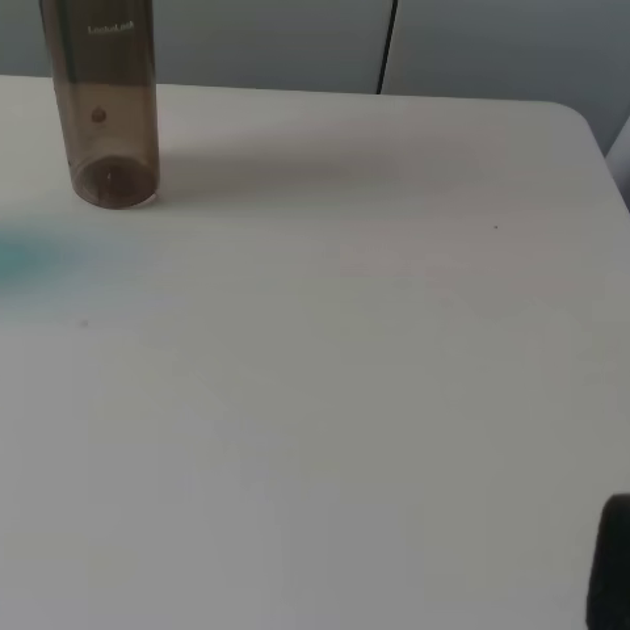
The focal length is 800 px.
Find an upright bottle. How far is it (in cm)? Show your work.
Position in the image: (101, 106)
Opposite edges: (58, 105), (155, 101)
Size in the image = sqrt((155 - 58)**2 + (105 - 101)**2) = 97 px
Physical size ~ 5.4 cm
Distance = focal length * physical size / size in the image = 800 * 5.4 / 97 = 44.5 cm
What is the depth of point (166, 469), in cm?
37.6
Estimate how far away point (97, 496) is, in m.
0.363
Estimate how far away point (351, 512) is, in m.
0.365
